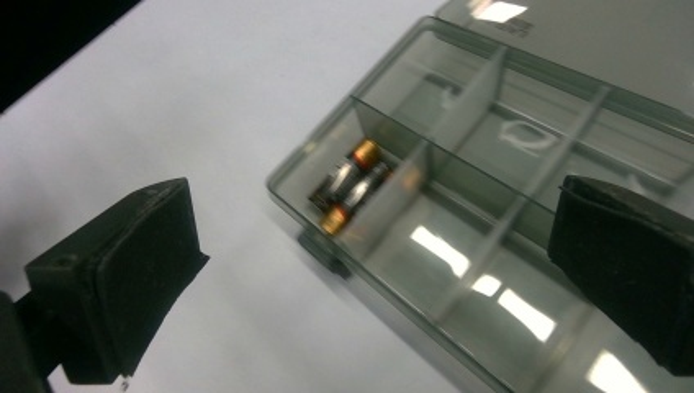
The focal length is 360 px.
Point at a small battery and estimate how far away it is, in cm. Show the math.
Location: (362, 158)
Edges: (316, 204), (376, 144)
Size in pixels = √((376 - 316)² + (204 - 144)²) = 85 px
Physical size ≈ 4.6 cm
Distance = focal length · physical size / size in pixels = 360 · 4.6 / 85 = 19.5 cm
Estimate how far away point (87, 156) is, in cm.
27.8
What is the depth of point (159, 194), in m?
0.074
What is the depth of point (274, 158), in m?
0.233
